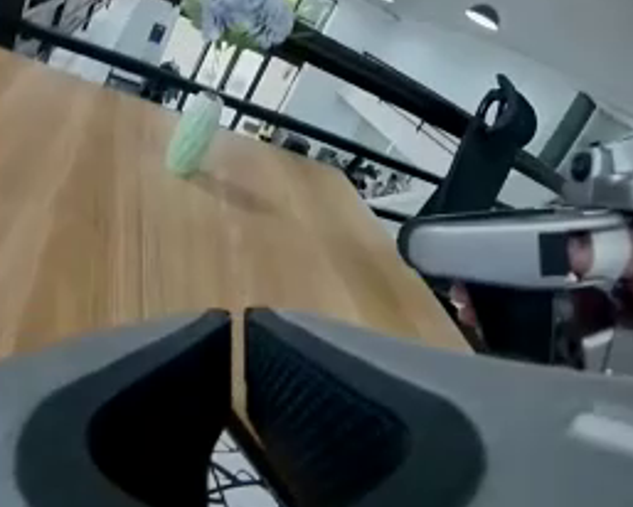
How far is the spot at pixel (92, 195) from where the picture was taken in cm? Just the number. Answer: 37.4
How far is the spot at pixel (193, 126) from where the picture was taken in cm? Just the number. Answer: 45.9
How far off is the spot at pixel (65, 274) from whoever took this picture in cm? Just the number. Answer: 29.1
